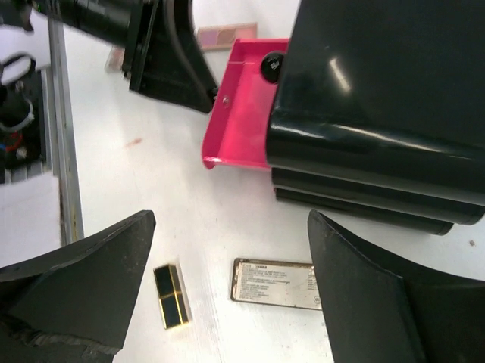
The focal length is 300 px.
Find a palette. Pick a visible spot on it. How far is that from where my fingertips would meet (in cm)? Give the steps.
Where the fingertips would meet: at (230, 219), depth ≈ 14.9 cm
Palette: at (276, 283), depth ≈ 35.5 cm
Ahead = object depth - fingertip depth = 35.5 - 14.9 = 20.6 cm
Right of the fingertips ≈ 4.7 cm
Down from the fingertips ≈ 10.1 cm
Distance = √(ahead² + right² + down²) = √(20.6² + 4.7² + 10.1²) = 23.4 cm
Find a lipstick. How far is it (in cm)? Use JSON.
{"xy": [171, 296], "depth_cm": 36.2}
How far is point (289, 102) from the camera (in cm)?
23.5
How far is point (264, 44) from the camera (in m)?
0.355
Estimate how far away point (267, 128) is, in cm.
23.8
